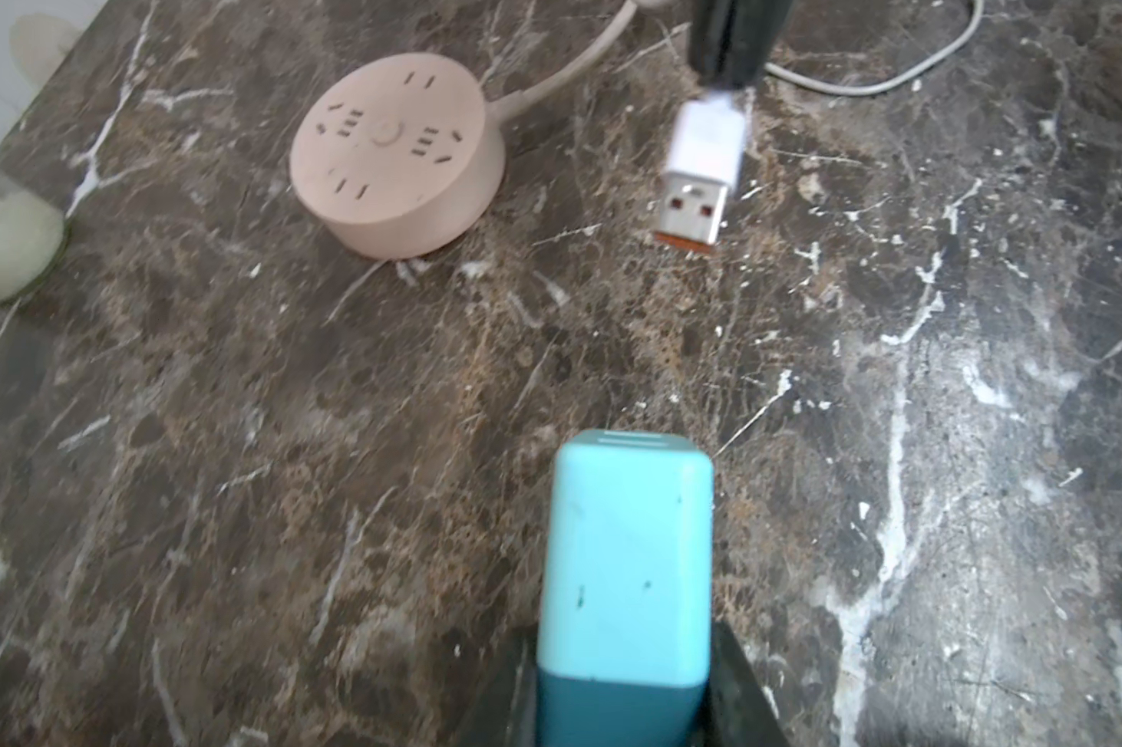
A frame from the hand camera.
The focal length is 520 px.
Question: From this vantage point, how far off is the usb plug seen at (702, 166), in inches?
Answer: about 4 inches

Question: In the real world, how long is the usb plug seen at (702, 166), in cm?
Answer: about 3 centimeters

